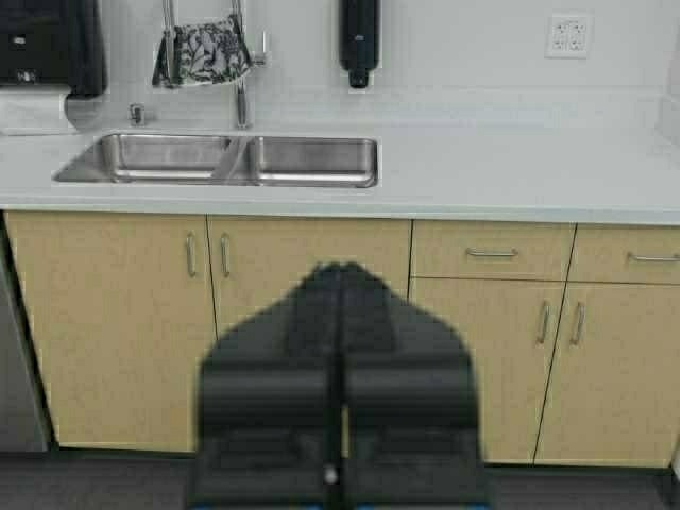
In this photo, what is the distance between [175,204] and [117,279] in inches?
9.71

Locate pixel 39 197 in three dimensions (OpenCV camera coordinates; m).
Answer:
(-0.652, -0.084, 1.362)

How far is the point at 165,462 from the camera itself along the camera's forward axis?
1743 millimetres

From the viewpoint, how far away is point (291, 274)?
1.439 metres

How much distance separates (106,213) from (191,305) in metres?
0.264

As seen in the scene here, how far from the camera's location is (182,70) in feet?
5.157

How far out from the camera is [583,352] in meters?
1.504

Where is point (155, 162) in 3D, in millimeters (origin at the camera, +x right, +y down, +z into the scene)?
(-550, -200, 1777)

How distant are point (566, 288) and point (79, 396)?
1.146 m

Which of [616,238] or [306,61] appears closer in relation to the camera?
[616,238]

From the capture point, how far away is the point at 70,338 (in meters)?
1.544

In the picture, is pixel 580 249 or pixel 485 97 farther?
pixel 485 97

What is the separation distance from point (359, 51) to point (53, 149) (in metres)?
0.763

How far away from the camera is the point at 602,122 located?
1840 mm

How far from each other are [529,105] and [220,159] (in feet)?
2.703

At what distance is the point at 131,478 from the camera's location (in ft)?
5.559

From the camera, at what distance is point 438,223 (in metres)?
1.380

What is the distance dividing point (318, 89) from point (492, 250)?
2.270 feet

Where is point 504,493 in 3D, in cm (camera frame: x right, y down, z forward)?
(32.8, 61.6, 165.2)

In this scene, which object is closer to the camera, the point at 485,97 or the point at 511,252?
the point at 511,252

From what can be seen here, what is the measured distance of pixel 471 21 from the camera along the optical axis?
1730mm
